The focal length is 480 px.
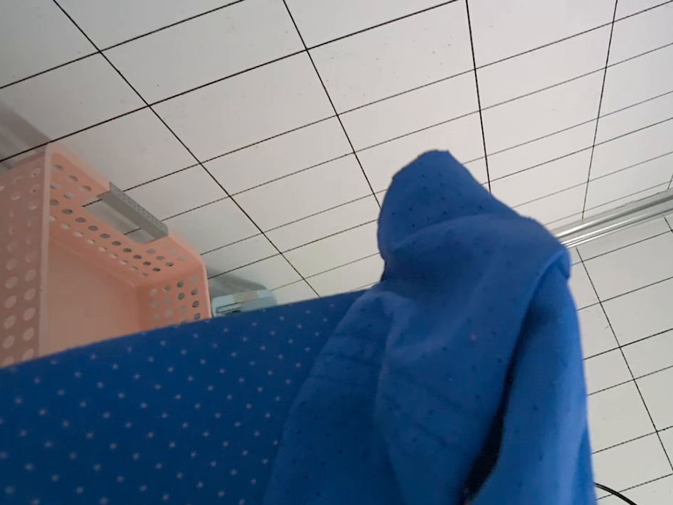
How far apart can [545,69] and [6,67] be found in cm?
49.3

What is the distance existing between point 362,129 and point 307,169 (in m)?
0.085

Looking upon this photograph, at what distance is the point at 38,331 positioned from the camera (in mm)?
383

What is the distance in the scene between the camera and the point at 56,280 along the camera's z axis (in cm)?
53.2

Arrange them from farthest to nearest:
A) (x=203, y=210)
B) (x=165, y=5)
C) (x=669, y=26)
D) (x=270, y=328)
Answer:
(x=203, y=210) > (x=669, y=26) > (x=165, y=5) > (x=270, y=328)

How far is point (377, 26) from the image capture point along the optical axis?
1.553 ft

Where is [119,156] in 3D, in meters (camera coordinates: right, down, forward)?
(-0.207, -0.085, 0.571)

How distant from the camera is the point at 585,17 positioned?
1.571 ft

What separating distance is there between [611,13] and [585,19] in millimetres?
29

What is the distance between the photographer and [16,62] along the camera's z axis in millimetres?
475

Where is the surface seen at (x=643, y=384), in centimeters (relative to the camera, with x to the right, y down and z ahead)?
(47.2, 18.8, 64.3)

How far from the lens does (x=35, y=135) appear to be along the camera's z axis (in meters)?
0.534

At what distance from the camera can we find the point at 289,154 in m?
0.596

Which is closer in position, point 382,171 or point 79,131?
point 79,131

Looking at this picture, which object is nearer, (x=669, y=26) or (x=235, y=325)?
(x=235, y=325)

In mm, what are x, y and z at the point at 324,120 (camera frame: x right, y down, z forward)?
(-4, -131, 563)

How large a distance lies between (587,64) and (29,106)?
0.548 meters

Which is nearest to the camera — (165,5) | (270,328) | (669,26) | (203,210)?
(270,328)

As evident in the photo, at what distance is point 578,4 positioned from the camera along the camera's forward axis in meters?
0.466

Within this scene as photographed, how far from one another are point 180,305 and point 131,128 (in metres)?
0.177

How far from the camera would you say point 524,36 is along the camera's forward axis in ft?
1.618

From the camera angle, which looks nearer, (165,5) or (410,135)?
(165,5)

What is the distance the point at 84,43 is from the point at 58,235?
0.171m
